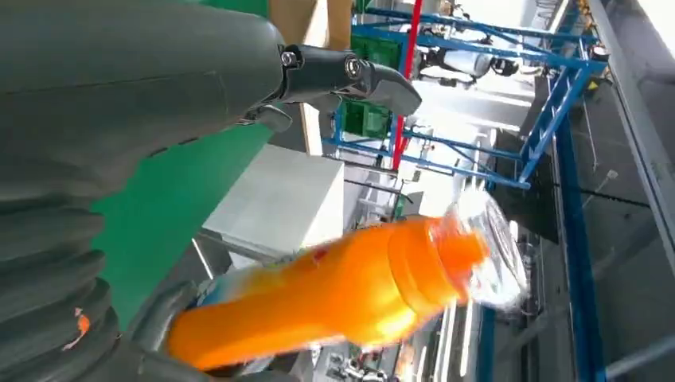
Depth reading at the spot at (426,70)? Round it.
12 ft.

